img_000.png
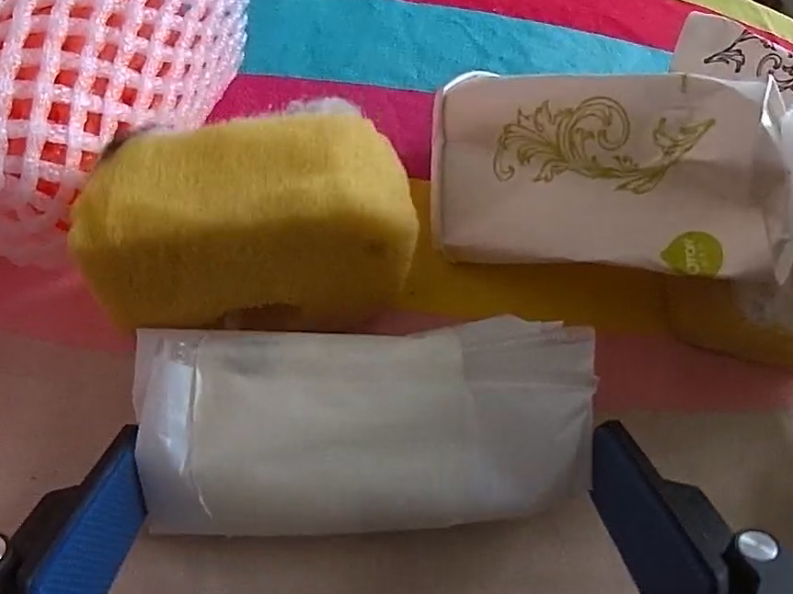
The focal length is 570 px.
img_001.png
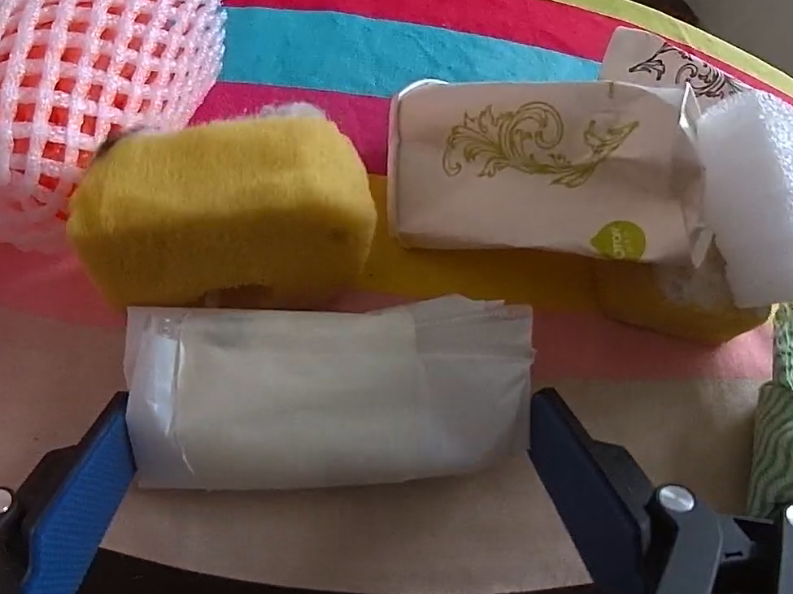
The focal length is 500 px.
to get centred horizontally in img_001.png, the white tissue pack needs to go right.
